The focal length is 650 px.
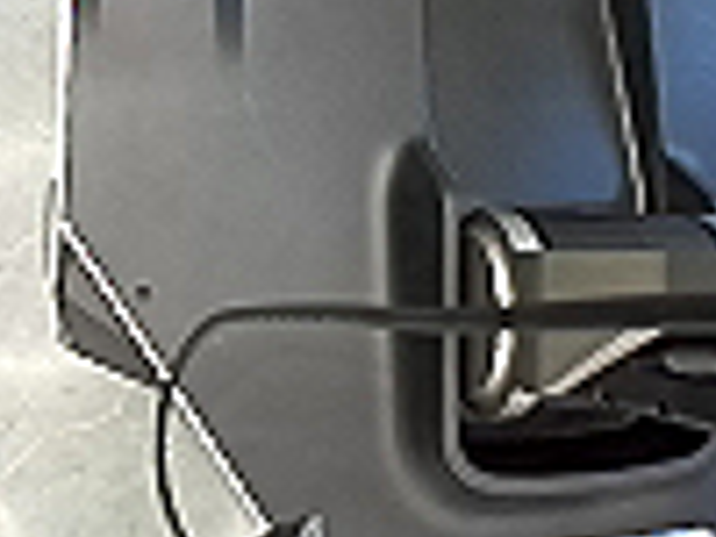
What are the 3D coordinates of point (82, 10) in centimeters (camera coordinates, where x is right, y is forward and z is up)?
(-16.2, 39.6, 15.3)

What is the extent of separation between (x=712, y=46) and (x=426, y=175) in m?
0.30

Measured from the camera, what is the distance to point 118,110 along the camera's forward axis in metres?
0.40

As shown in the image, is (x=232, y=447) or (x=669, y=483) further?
(x=669, y=483)

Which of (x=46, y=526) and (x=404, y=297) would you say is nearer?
(x=404, y=297)

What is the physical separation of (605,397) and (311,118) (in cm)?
24.5

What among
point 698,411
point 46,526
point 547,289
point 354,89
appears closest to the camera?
point 698,411

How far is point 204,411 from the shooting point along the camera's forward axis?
0.38m

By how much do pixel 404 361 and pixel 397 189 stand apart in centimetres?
10.8

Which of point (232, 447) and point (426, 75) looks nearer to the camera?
point (232, 447)

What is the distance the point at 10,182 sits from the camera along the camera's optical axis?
2.237 feet

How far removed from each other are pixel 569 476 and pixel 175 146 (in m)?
0.32

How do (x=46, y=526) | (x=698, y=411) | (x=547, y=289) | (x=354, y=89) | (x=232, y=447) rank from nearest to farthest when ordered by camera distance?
(x=698, y=411), (x=547, y=289), (x=232, y=447), (x=354, y=89), (x=46, y=526)

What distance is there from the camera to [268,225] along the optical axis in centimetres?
40.5

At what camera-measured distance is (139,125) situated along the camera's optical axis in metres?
0.40

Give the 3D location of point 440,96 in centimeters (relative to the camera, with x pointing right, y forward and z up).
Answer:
(6.1, 47.4, 12.7)

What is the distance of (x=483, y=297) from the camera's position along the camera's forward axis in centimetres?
36.2

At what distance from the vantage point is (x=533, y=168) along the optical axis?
488mm

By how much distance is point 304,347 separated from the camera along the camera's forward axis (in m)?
0.40

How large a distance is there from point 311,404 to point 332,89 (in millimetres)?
200

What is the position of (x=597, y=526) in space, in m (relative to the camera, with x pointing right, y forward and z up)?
(0.164, 0.434, -0.176)

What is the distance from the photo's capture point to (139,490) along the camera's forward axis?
70.3 centimetres

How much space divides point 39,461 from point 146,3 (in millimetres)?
497
